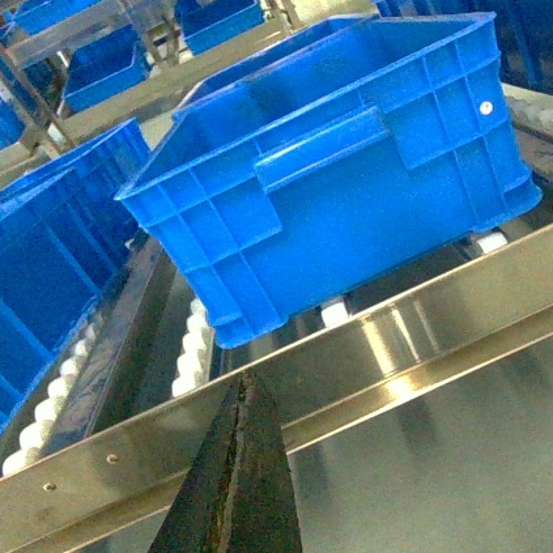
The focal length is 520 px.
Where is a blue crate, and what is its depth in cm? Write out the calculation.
Location: (351, 157)
Edge pixels: (164, 244), (501, 87)
Size in the image = √((501 - 164)² + (244 - 87)²) = 372 px
Physical size ≈ 29.7 cm
Depth = focal length × physical size / size in the image = 520 × 29.7 / 372 = 41.5 cm
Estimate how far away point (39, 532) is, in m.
0.44
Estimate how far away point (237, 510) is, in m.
0.07
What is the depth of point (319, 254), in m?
0.45
